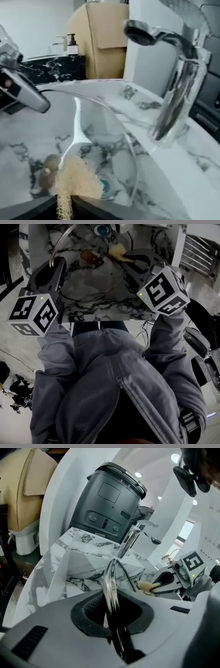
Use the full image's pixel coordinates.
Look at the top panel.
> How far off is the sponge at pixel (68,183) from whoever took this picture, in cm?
9 centimetres
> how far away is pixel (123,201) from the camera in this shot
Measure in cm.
20 centimetres
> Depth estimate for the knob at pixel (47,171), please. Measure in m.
0.15 metres
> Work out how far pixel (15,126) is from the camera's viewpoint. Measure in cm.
24 centimetres
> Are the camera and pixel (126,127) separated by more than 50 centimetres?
No
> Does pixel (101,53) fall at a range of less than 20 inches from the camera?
No
